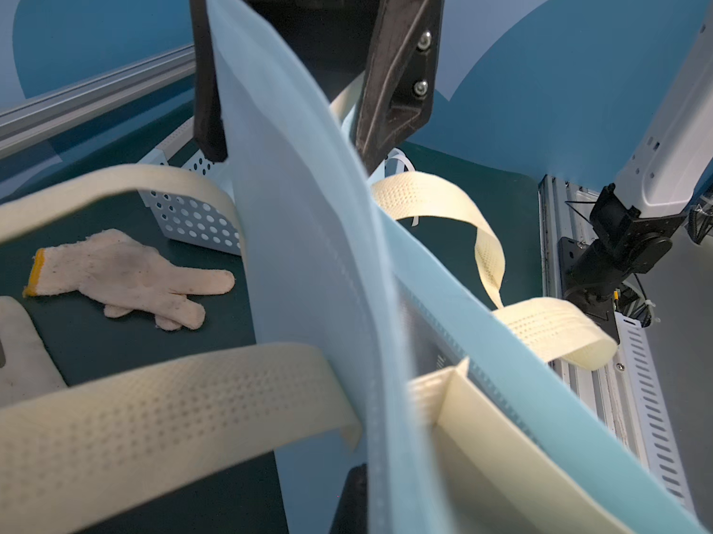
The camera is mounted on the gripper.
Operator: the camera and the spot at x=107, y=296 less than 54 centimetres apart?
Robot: Yep
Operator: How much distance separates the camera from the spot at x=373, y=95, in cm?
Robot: Roughly 11.4 centimetres
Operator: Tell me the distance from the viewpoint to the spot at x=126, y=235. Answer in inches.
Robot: Roughly 15.7 inches
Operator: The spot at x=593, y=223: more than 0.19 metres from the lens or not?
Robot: Yep
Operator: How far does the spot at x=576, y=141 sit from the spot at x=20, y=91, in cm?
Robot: Roughly 86.7 centimetres
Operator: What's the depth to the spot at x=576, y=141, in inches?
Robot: Roughly 24.4 inches
